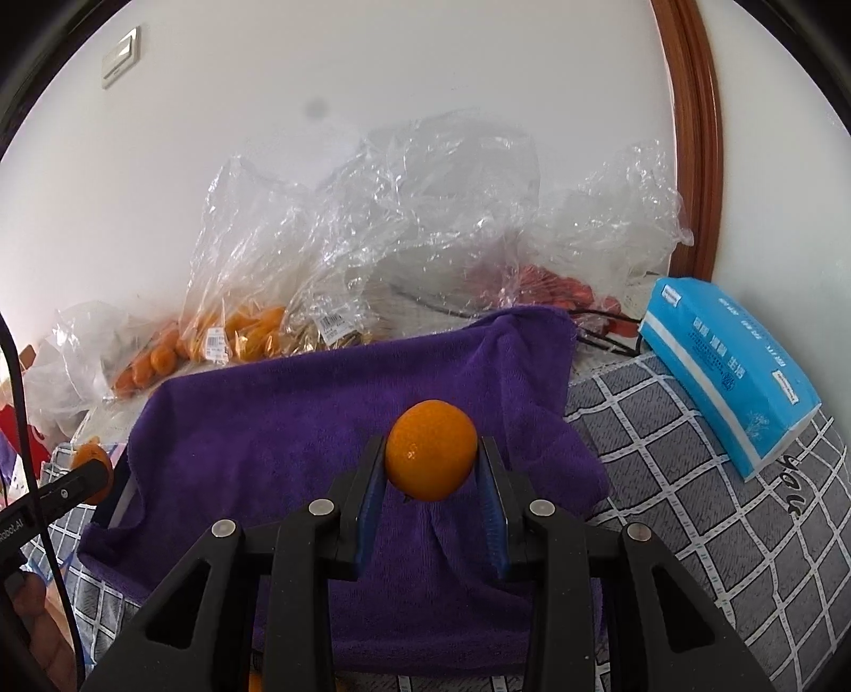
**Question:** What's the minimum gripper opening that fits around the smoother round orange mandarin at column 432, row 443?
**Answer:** 1.2 inches

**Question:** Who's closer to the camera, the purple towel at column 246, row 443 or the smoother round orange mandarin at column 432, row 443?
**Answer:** the smoother round orange mandarin

